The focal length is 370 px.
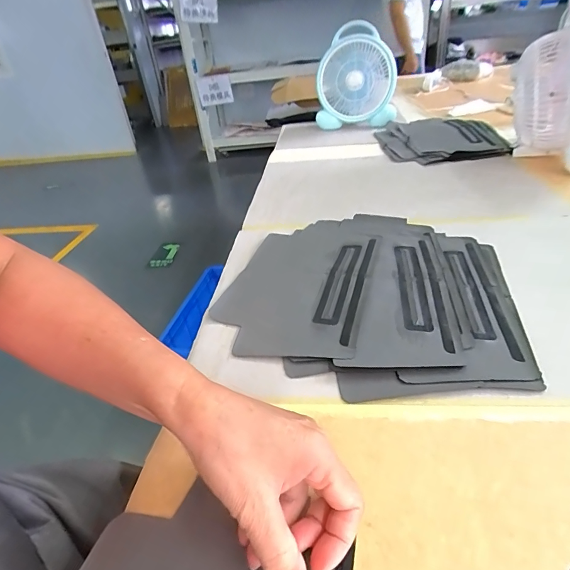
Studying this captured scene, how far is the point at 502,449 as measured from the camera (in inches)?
10.92

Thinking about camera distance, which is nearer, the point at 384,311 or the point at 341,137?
the point at 384,311

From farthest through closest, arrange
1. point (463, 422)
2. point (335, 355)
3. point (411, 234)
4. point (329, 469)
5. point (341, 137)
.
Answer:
1. point (341, 137)
2. point (411, 234)
3. point (335, 355)
4. point (463, 422)
5. point (329, 469)

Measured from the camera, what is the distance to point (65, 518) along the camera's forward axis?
338 millimetres

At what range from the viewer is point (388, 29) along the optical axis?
7.309 ft

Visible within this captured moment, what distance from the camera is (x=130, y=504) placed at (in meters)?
0.267

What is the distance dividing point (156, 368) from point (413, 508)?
0.193 meters

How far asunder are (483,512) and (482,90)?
1472 mm

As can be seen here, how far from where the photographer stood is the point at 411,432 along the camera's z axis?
297mm

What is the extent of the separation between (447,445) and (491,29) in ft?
9.032

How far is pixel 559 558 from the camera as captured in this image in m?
0.220

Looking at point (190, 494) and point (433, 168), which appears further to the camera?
point (433, 168)

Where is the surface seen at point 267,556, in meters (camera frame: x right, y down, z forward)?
(-0.010, 0.147, 0.203)

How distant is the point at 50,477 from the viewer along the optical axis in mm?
387

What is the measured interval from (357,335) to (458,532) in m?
0.188

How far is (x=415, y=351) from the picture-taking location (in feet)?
1.182

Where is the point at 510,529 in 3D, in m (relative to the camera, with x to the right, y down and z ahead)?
(0.141, 0.153, 0.235)

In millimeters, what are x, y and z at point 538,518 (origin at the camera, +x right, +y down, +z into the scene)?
(162, 149, 239)

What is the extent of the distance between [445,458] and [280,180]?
70.3 centimetres

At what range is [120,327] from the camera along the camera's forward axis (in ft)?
0.871

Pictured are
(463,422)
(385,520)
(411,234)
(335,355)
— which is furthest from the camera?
(411,234)

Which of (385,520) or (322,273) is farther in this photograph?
(322,273)

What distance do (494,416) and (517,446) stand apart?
27 mm
